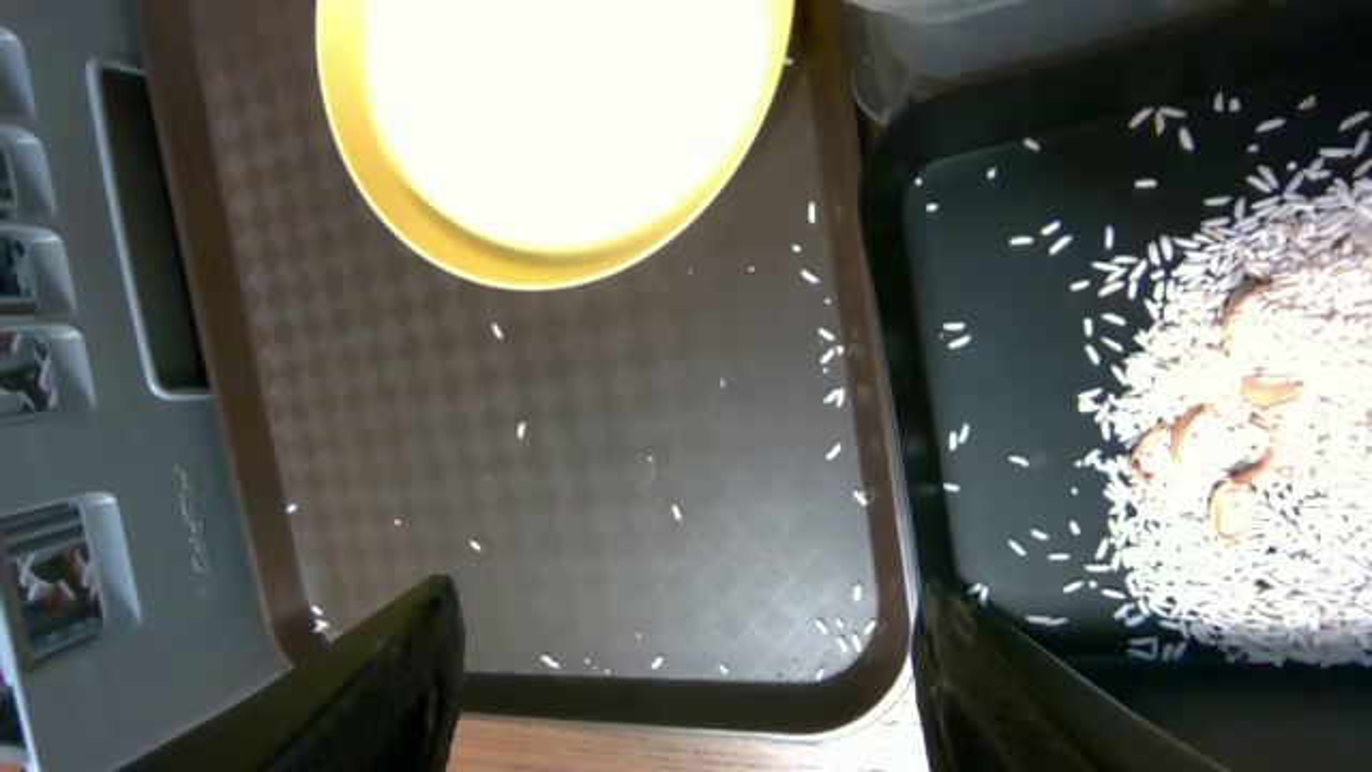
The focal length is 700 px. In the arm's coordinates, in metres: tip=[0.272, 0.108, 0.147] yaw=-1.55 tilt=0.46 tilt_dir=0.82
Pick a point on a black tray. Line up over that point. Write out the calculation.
Black tray: pixel (1270, 54)
Spot straight below the gripper: (832, 436)
Offset right in the image: about 0.112 m
Offset up in the image: about 0.112 m
Image right, in the arm's axes = (cos(yaw), sin(yaw)) = (cos(-1.55), sin(-1.55)) = (0.021, -1.000)
Image up, in the arm's axes = (-sin(yaw), cos(yaw)) = (1.000, 0.021)
Move = offset right * image right + offset up * image up = 0.112 * (0.021, -1.000) + 0.112 * (1.000, 0.021) = (0.114, -0.110) m
New position = tip + move = (0.272, 0.108) + (0.114, -0.110) = (0.386, -0.002) m
Distance to move = sqrt(0.114^2 + (-0.110)^2) = 0.158 m
Already lined up (within 0.02 m)? 0.158 >= 0.02, so no
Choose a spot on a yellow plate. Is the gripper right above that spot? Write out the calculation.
Yellow plate: pixel (537, 194)
Spot straight below the gripper: (832, 436)
Offset right in the image: about -0.112 m
Offset up in the image: about 0.086 m
Image right, in the arm's axes = (cos(yaw), sin(yaw)) = (cos(-1.55), sin(-1.55)) = (0.021, -1.000)
Image up, in the arm's axes = (-sin(yaw), cos(yaw)) = (1.000, 0.021)
Move = offset right * image right + offset up * image up = -0.112 * (0.021, -1.000) + 0.086 * (1.000, 0.021) = (0.084, 0.114) m
New position = tip + move = (0.272, 0.108) + (0.084, 0.114) = (0.356, 0.222) m
Distance to move = sqrt(0.084^2 + 0.114^2) = 0.142 m
Lined up (within 0.02 m)? 0.142 >= 0.02, so no
